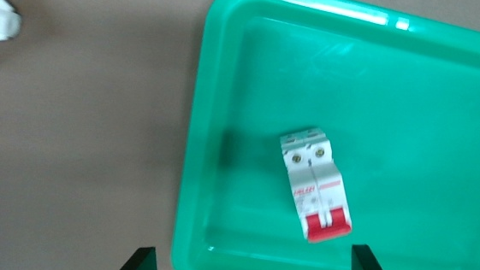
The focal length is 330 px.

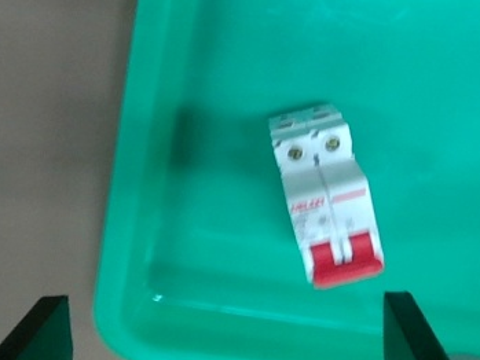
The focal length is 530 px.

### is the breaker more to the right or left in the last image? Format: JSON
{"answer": "right"}

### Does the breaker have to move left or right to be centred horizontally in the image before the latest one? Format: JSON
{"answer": "left"}

